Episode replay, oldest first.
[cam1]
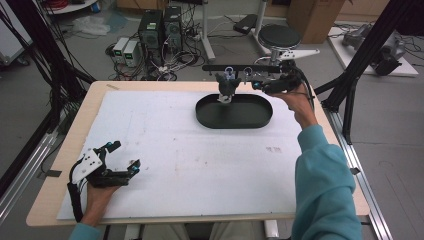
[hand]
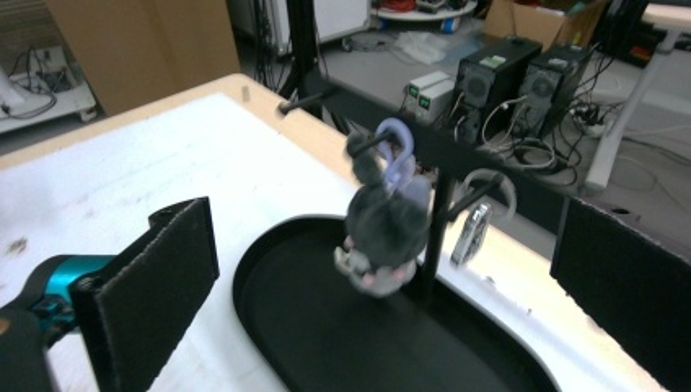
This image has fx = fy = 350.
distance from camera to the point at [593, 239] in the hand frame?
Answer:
approximately 8 centimetres
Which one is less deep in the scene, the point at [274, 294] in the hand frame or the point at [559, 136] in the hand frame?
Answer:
the point at [274, 294] in the hand frame
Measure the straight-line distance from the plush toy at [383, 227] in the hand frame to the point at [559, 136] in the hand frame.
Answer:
approximately 169 centimetres
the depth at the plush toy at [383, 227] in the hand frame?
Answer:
approximately 23 centimetres
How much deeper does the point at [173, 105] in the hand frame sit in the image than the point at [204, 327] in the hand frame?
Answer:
approximately 33 centimetres
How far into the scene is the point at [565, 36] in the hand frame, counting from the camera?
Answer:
approximately 201 centimetres
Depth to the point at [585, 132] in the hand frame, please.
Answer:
approximately 161 centimetres
